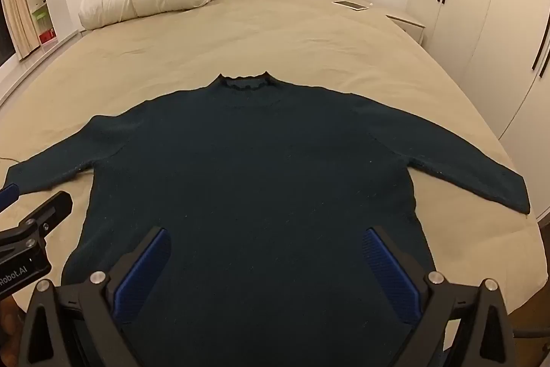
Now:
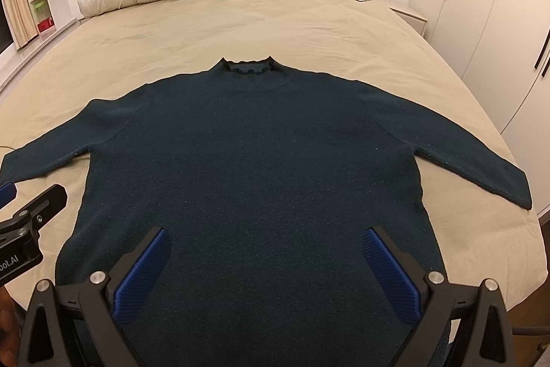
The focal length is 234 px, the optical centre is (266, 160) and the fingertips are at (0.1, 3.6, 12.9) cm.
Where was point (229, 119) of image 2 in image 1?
[227, 137]
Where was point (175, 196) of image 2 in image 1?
[175, 211]
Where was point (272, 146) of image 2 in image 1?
[269, 163]
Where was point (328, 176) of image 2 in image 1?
[322, 191]
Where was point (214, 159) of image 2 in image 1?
[213, 175]
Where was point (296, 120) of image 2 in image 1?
[291, 136]
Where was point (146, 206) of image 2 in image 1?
[150, 221]
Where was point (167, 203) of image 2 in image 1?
[168, 217]
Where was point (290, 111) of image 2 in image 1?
[286, 127]
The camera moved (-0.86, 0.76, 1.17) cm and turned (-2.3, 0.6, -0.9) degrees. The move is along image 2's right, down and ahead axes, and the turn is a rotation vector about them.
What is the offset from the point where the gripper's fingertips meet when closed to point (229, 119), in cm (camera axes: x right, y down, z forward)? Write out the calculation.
Same point in image 1: (227, 137)
Lens distortion: small
Without the rotation = (227, 137) rotated by (2.3, -0.6, 0.9) degrees = (225, 127)
Parallax in y = 127 − 119 = 8 px, too small to triangulate
Depth ≈ 32.3 cm
Right of the camera = (x − centre x) × depth ÷ focal length = (229 − 266) × 32.3 ÷ 234 = -5.1 cm
Down from the camera = (y − centre y) × depth ÷ focal length = (119 − 160) × 32.3 ÷ 234 = -5.7 cm
From the fingertips = (right, down, depth) − fingertips = (-5.1, -5.7, 32.3) − (0.1, 3.6, 12.9) = (-5.2, -9.3, 19.4) cm
Between the fingers? no
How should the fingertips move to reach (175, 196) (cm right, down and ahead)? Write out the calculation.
Same point in image 1: (175, 211)
Lens distortion: small
Without the rotation = (175, 211) rotated by (2.3, -0.6, 0.9) degrees = (172, 200)
Parallax in y = 200 − 196 = 4 px, too small to triangulate
Depth ≈ 25.0 cm
Right of the camera ≈ -10.4 cm
Down from the camera ≈ 4.2 cm
From the fingertips = (right, down, depth) − fingertips = (-10.4, 4.2, 25.0) − (0.1, 3.6, 12.9) = (-10.5, 0.6, 12.1) cm
Between the fingers? no
